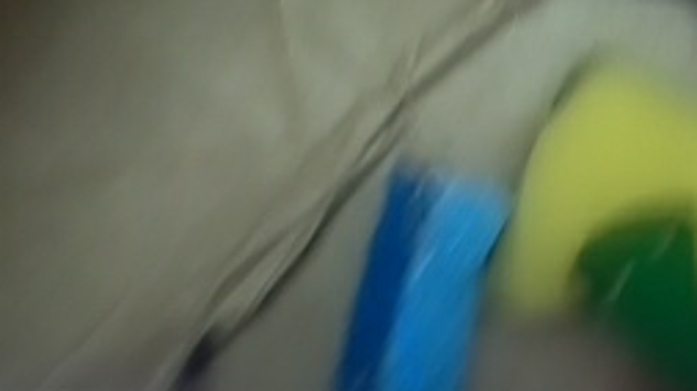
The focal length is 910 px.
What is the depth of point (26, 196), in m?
0.175
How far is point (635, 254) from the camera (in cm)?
13.2
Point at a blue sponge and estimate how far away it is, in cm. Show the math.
Pixel: (403, 370)
Edges: (345, 351), (463, 379)
Apparent span = √((463 - 345)² + (379 - 351)²) = 121 px
True span ≈ 2.0 cm
Distance = focal length × true span / apparent span = 910 × 2.0 / 121 = 15.0 cm
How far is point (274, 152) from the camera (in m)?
0.172
